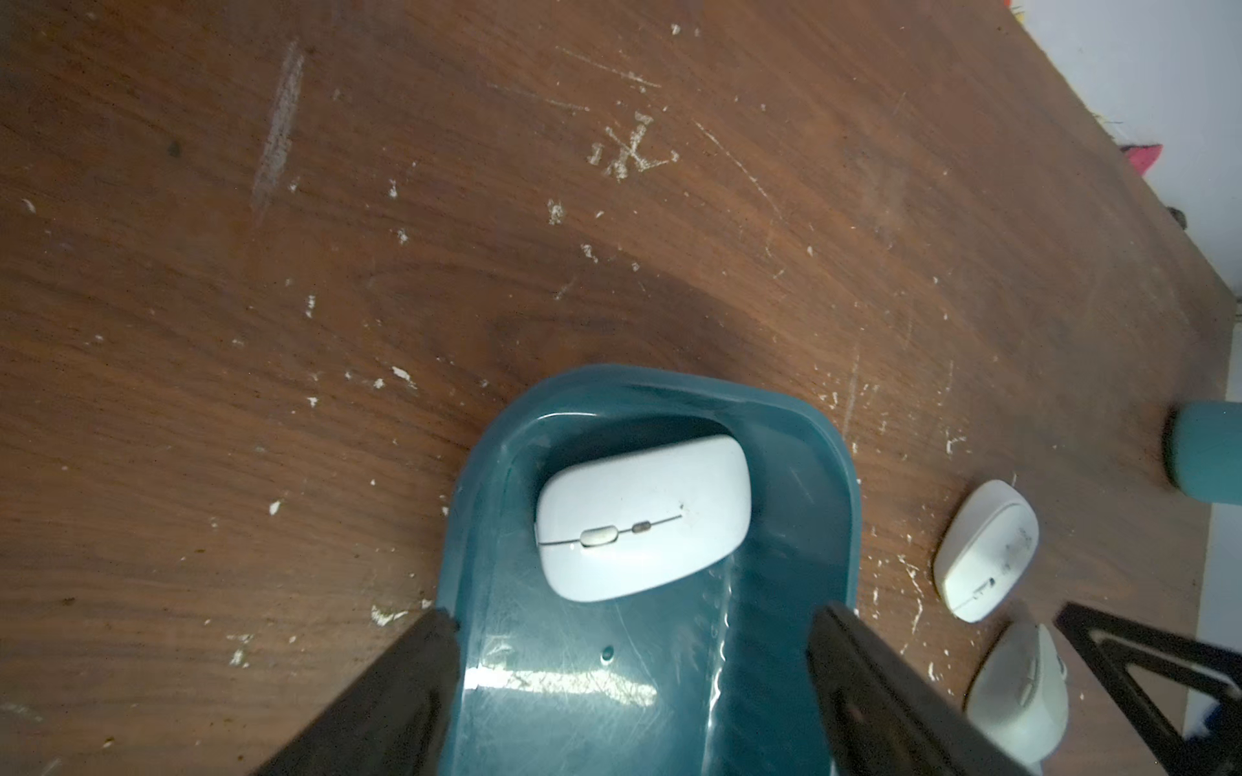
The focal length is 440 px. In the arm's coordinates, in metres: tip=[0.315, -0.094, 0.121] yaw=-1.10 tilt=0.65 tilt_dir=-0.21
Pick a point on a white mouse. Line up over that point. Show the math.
White mouse: at (640, 515)
Going straight down, the gripper lands at: (529, 521)
Gap right in the picture ≈ 0.043 m
Gap up in the picture ≈ 0.001 m
Picture right, in the arm's axes = (cos(yaw), sin(yaw)) = (cos(-1.10), sin(-1.10)) = (0.454, -0.891)
Picture up, in the arm's axes = (-sin(yaw), cos(yaw)) = (0.891, 0.454)
Move = gap right * picture right + gap up * picture up = 0.043 * (0.454, -0.891) + 0.001 * (0.891, 0.454) = (0.020, -0.038) m
Goal = tip + move = (0.315, -0.094) + (0.020, -0.038) = (0.335, -0.132) m
Distance to move = sqrt(0.020^2 + (-0.038)^2) = 0.043 m
Lined up before moving (within 0.02 m)? 0.043 >= 0.02, so no
